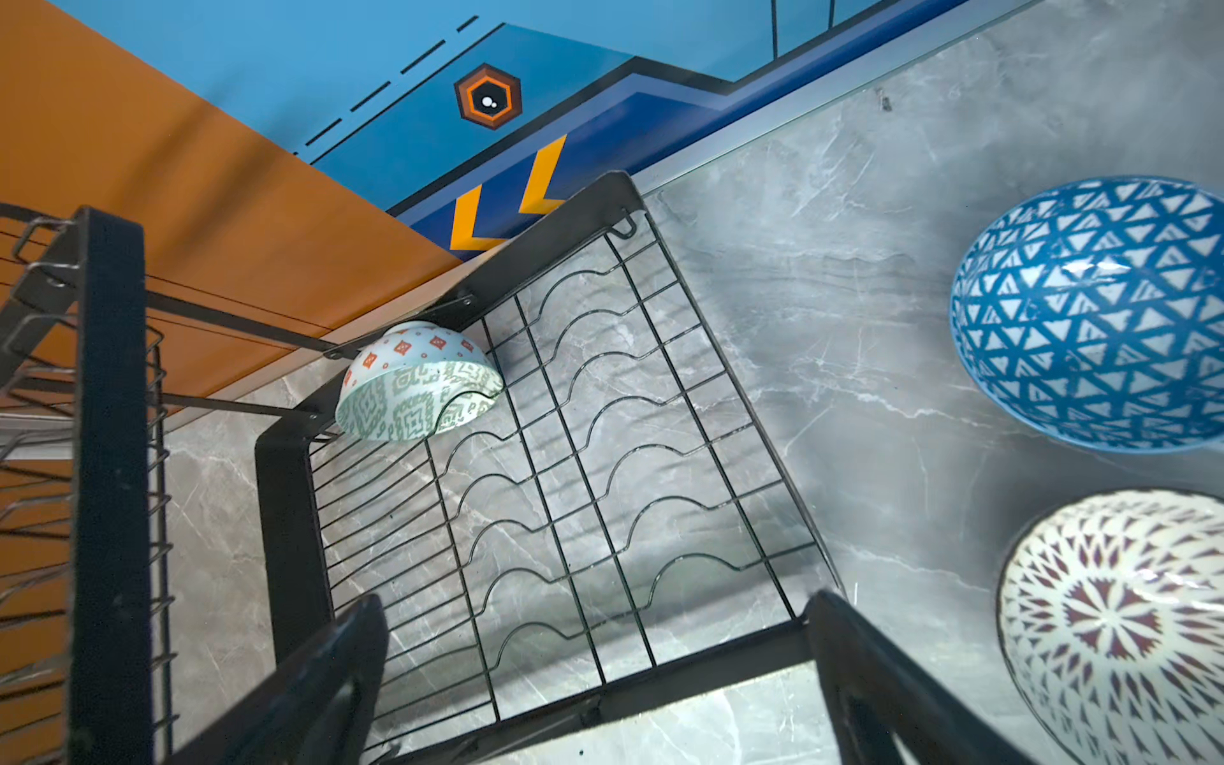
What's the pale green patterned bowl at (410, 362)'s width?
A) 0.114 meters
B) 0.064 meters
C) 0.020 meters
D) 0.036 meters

A

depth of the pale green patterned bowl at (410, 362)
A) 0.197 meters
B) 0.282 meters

B

